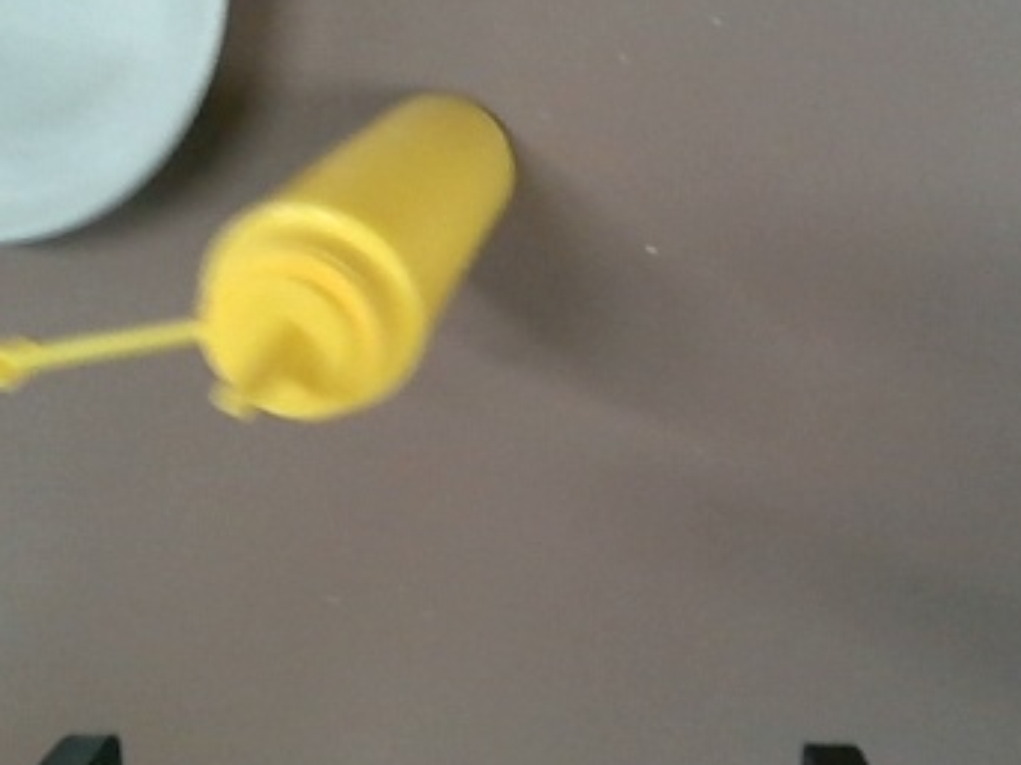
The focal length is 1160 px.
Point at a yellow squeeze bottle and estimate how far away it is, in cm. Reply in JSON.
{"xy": [325, 287], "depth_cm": 22.9}
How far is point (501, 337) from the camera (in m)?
0.390
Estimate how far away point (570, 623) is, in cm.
43.1
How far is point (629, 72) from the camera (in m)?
0.350
